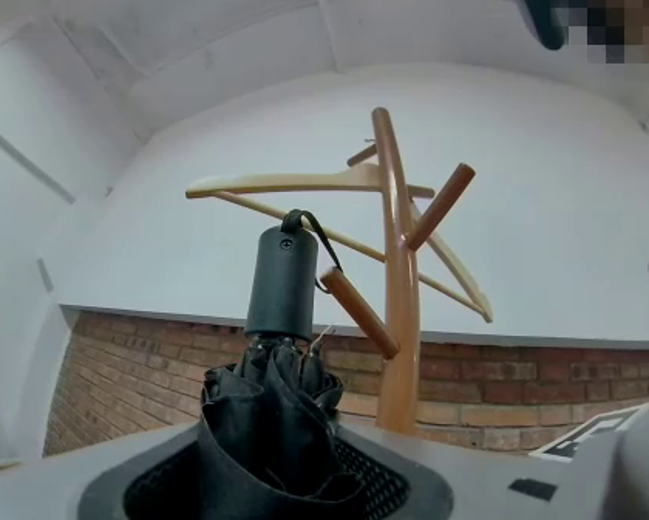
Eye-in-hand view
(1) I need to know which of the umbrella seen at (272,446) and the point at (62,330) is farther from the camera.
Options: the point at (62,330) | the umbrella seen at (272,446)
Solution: the point at (62,330)
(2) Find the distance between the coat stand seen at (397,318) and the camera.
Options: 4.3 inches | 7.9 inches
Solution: 7.9 inches
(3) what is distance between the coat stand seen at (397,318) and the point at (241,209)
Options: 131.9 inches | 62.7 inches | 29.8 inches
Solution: 29.8 inches
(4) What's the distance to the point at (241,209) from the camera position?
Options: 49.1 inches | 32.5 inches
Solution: 32.5 inches
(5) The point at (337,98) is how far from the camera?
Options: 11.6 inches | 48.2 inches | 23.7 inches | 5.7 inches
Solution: 48.2 inches
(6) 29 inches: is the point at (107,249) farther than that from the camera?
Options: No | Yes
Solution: Yes
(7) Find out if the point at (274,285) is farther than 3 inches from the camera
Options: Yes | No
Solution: Yes
